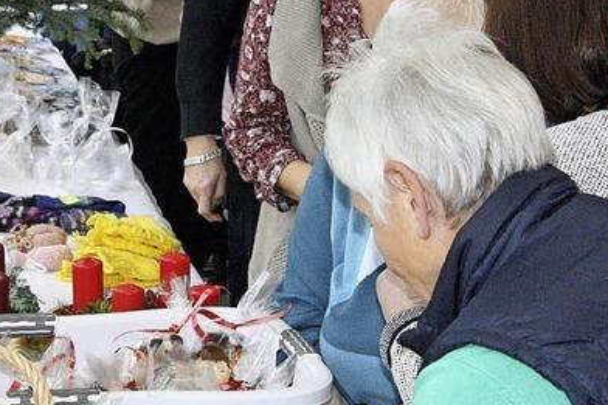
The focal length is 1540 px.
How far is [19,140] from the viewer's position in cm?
337

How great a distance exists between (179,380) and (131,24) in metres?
1.91

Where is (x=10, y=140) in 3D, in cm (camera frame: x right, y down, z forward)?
(-64, -14, 335)

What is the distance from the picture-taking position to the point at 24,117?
3.43 metres

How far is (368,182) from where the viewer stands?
1553 mm

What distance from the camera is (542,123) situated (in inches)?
61.4

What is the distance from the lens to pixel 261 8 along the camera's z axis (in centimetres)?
287

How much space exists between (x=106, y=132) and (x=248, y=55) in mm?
674

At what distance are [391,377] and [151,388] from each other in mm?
382

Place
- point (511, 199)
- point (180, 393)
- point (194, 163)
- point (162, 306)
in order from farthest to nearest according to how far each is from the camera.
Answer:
1. point (194, 163)
2. point (162, 306)
3. point (180, 393)
4. point (511, 199)

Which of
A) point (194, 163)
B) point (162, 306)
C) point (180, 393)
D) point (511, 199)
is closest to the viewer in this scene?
point (511, 199)

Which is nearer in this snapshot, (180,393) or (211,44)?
(180,393)

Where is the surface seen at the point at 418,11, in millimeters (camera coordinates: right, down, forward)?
(169, -283, 2278)

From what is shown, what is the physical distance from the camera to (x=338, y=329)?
227 cm

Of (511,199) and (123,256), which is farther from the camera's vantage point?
(123,256)

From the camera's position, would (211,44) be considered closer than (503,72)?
No

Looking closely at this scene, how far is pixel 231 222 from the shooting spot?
334 centimetres

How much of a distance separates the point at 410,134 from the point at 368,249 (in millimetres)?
803

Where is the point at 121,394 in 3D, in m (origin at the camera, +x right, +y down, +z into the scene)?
(-0.22, 0.24, 1.90)

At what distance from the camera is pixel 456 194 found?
151 centimetres

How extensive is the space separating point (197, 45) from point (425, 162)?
5.95 ft

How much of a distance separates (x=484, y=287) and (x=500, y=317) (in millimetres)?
65

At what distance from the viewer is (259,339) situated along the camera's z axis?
2184mm
